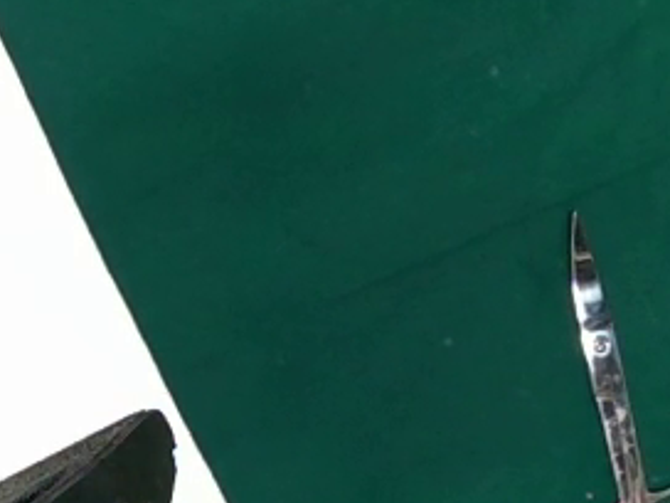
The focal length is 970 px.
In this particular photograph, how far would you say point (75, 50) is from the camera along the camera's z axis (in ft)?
0.945

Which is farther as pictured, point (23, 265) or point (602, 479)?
point (602, 479)

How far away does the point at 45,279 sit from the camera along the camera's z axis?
29.5 centimetres

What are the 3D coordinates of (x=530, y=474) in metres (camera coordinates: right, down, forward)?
(0.066, 0.076, 0.319)

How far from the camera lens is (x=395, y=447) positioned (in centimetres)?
31.3

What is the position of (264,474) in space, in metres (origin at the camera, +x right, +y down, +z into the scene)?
(-0.022, 0.071, 0.310)

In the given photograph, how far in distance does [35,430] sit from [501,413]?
0.145 metres

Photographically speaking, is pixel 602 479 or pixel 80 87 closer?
pixel 80 87

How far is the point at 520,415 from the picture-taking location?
1.038 feet

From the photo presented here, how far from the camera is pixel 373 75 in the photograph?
11.70 inches

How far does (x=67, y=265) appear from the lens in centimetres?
29.5

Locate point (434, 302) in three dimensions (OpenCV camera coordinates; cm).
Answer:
(3.2, 1.6, 30.8)

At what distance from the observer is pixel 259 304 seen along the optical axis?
30.3 cm

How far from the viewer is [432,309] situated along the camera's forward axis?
0.308 m

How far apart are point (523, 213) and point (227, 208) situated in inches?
3.63

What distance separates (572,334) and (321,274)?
86mm

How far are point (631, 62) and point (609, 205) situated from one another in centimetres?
4.6

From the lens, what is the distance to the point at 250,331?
303mm
